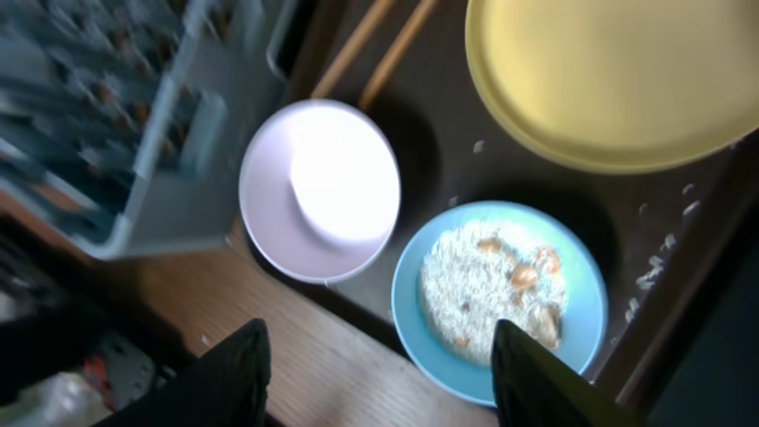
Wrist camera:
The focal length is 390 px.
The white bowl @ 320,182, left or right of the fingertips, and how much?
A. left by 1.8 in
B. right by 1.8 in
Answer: A. left by 1.8 in
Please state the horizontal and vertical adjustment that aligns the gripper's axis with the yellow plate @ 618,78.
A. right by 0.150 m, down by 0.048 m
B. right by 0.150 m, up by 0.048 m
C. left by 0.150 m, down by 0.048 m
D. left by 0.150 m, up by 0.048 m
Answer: B. right by 0.150 m, up by 0.048 m
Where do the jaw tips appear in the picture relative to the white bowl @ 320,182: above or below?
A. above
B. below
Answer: B. below
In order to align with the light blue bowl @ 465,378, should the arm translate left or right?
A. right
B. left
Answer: A. right
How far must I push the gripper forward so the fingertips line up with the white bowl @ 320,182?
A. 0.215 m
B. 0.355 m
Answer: A. 0.215 m
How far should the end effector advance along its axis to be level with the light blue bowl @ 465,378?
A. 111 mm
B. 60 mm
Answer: A. 111 mm
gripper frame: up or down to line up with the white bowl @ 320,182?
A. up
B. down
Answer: B. down
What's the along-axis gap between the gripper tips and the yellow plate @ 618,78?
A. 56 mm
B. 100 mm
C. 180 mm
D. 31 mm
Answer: C. 180 mm
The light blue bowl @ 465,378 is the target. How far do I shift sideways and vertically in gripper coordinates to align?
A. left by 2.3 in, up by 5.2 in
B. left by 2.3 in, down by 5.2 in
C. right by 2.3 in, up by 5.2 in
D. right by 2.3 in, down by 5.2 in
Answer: D. right by 2.3 in, down by 5.2 in
